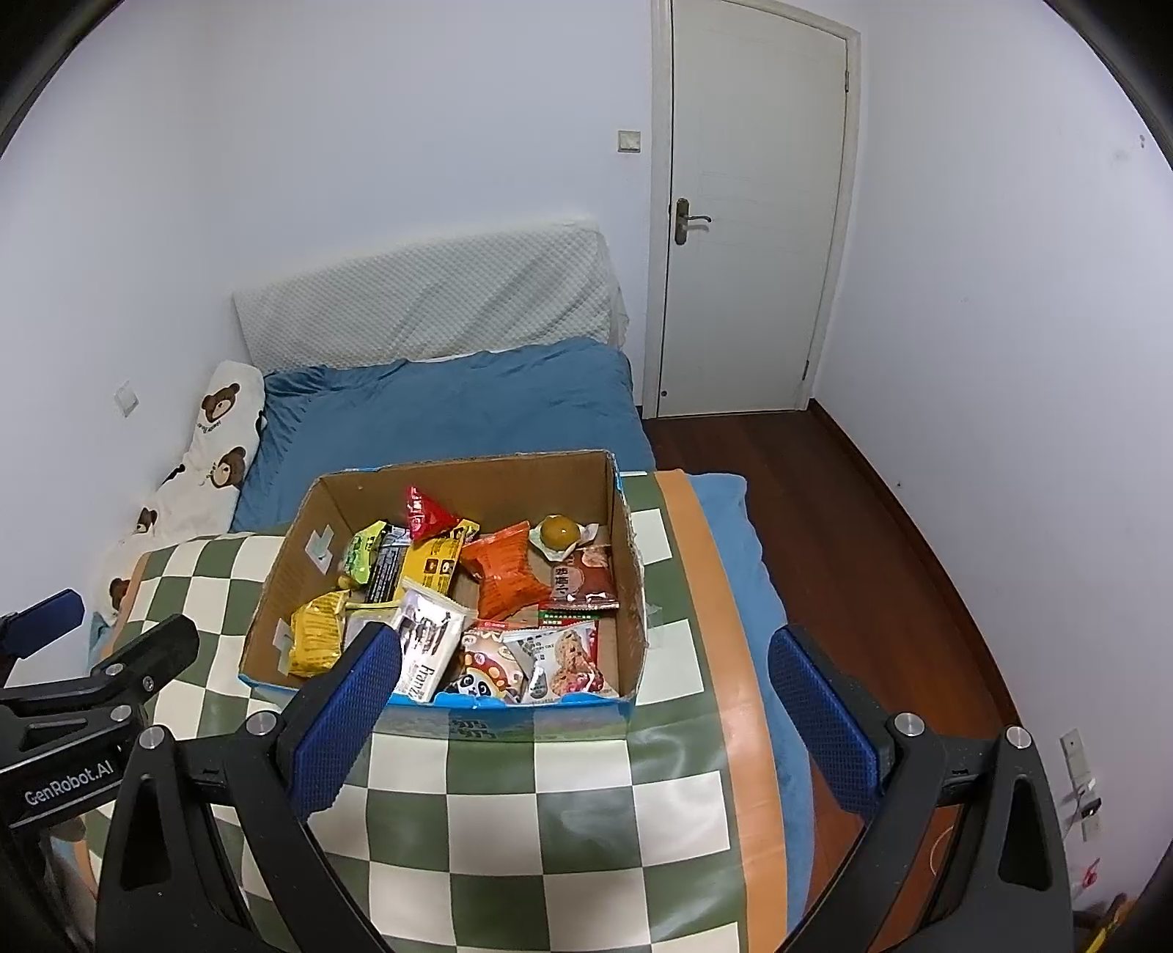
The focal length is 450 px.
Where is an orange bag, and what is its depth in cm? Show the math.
Position in the image: (498, 557)
Endpoints: (491, 533), (517, 610)
Size in pixels = √((517 - 491)² + (610 - 533)²) = 81 px
True size ≈ 8.4 cm
Distance = focal length · true size / size in pixels = 450 · 8.4 / 81 = 46.7 cm
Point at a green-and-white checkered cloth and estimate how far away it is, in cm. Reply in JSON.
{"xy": [462, 845], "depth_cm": 28.8}
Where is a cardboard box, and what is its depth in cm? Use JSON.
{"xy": [495, 491], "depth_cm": 47.1}
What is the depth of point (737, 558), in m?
0.48
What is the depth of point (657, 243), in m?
1.54
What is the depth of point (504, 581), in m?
0.42
